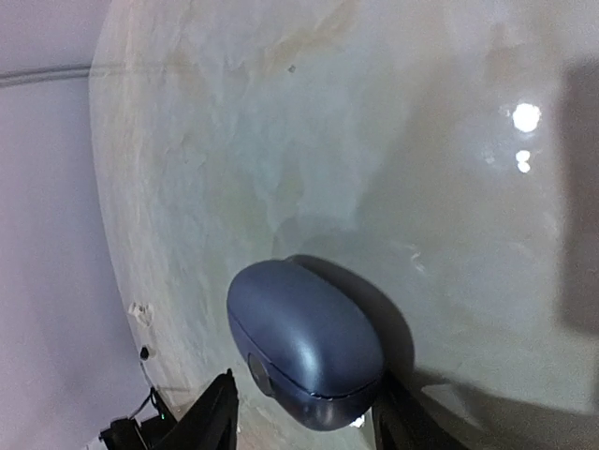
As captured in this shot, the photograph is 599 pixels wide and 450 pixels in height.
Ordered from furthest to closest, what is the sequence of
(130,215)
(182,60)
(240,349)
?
(130,215) > (182,60) > (240,349)

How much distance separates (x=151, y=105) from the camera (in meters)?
0.213

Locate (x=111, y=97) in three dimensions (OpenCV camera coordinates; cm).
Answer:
(-24.1, -16.2, 33.6)

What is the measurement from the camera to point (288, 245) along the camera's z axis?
119 millimetres

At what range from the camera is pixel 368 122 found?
3.24 inches

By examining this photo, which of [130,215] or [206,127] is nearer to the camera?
[206,127]

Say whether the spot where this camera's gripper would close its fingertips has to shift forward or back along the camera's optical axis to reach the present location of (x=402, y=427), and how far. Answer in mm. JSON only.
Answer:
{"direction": "back", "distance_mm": 30}

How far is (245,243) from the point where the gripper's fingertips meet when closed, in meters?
0.071

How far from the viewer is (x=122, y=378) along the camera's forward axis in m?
0.667

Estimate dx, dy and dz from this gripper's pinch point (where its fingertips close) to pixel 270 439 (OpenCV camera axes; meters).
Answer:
(-0.021, 0.089, 0.084)

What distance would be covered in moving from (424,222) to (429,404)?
0.189ft

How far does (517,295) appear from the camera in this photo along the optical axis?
0.198ft

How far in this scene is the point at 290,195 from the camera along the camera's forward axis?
113 mm

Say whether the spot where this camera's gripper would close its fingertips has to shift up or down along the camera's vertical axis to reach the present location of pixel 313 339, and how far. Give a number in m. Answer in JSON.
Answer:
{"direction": "up", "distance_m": 0.024}

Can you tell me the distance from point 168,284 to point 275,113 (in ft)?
0.674

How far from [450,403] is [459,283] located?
0.129 ft

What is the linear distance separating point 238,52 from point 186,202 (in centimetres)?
10.0

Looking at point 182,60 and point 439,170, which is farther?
point 182,60

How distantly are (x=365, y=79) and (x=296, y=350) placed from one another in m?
0.073

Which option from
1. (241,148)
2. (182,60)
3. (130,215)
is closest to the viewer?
(241,148)

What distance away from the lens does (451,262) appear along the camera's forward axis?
0.238ft

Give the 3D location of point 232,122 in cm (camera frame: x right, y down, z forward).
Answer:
(-2.9, -4.4, 13.1)

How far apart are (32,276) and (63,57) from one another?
473mm

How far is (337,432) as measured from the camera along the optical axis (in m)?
0.122

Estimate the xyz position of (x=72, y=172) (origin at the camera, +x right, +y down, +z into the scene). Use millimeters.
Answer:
(-508, -114, 581)

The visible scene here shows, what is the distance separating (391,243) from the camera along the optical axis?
0.279ft
